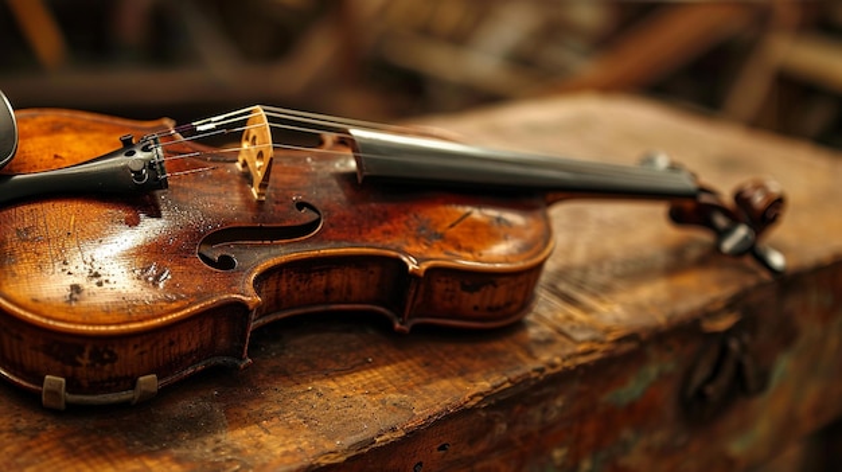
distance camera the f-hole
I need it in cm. 51.5cm.
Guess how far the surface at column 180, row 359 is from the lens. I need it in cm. 49.1cm.
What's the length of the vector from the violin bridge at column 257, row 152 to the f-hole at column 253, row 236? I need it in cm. 4.0cm.
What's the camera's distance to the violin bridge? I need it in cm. 53.3cm.
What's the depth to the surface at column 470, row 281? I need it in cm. 55.0cm.
